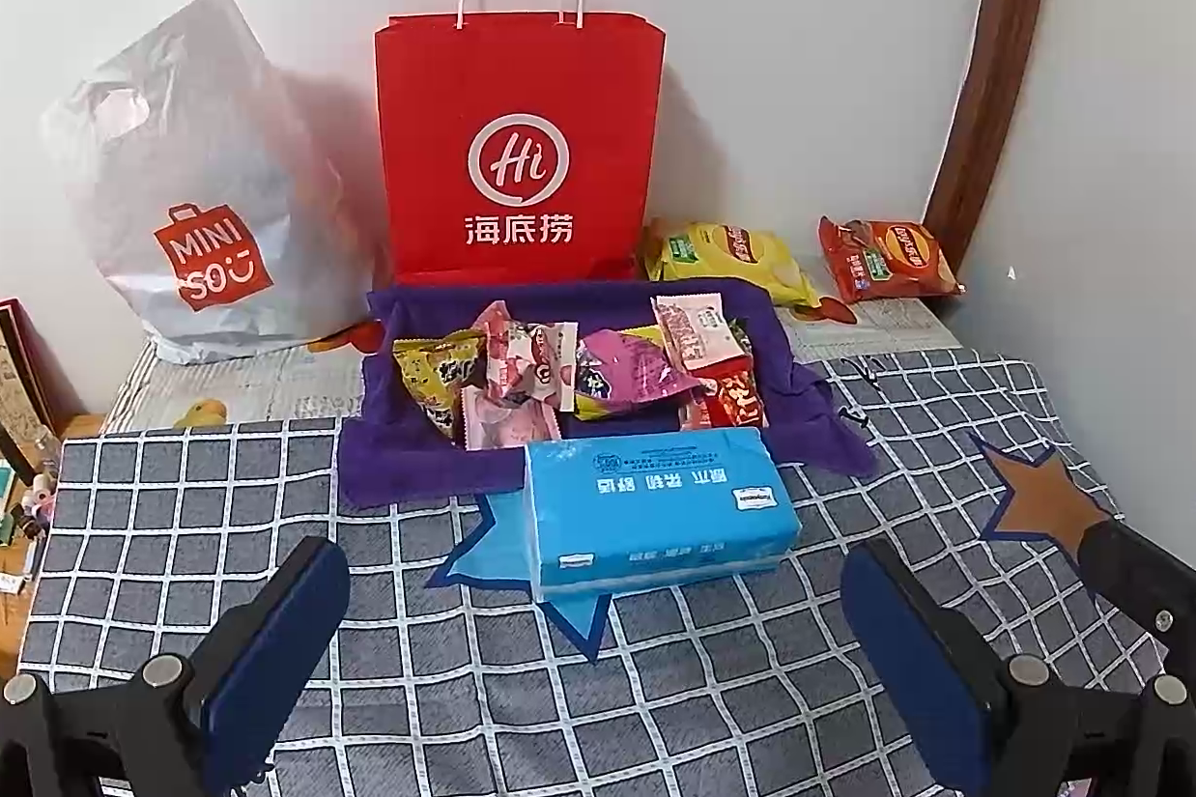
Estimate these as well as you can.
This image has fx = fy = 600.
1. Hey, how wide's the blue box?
9.2 cm.
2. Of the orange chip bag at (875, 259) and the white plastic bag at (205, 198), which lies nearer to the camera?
The white plastic bag.
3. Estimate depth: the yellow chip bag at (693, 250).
59.5 cm.
